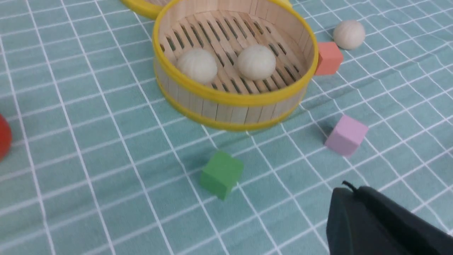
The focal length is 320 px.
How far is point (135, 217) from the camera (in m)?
0.325
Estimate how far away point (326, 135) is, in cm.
42.4
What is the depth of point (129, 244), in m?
0.308
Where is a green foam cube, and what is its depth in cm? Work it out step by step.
Pixel: (222, 170)
Opposite edges: (209, 191), (232, 157)
Apparent size = √((232 - 209)² + (191 - 157)²) = 41 px
Actual size ≈ 4.5 cm
Depth = focal length · actual size / apparent size = 320 · 4.5 / 41 = 35.1 cm
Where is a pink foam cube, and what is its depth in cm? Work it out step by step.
Pixel: (347, 136)
Opposite edges: (337, 152), (356, 120)
Apparent size = √((356 - 337)² + (152 - 120)²) = 37 px
Actual size ≈ 4.6 cm
Depth = focal length · actual size / apparent size = 320 · 4.6 / 37 = 39.8 cm
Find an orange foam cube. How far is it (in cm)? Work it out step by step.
Pixel: (329, 61)
Opposite edges: (328, 74), (332, 41)
Apparent size = √((332 - 328)² + (74 - 41)²) = 33 px
Actual size ≈ 4.9 cm
Depth = focal length · actual size / apparent size = 320 · 4.9 / 33 = 47.5 cm
